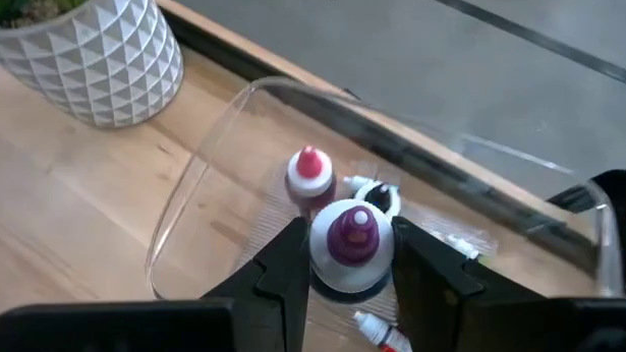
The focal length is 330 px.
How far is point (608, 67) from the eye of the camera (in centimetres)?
138.5

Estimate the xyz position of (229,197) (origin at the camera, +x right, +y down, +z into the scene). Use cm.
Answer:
(-7.6, 2.0, 30.0)

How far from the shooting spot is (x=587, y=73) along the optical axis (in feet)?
4.510

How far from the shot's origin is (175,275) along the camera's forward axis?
0.275 m

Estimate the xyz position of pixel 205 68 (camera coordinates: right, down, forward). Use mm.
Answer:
(-116, -116, 355)

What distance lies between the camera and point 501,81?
1370 mm

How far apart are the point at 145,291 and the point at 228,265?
0.230ft

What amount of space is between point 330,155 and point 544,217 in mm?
191

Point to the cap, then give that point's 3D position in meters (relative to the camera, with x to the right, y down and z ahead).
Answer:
(336, 275), at (0.007, 0.029, 0.098)

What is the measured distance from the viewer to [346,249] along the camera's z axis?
0.092 metres

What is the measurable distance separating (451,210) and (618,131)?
1.469m

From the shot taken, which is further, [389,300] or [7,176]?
[7,176]

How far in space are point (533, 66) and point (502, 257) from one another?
1.480m

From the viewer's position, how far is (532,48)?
1435mm

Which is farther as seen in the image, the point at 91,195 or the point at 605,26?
the point at 605,26

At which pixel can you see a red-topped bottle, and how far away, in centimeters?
(309, 173), 19.3 centimeters

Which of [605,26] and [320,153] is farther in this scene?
[605,26]

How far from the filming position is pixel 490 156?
0.313 meters

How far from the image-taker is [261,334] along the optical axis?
1.87 inches
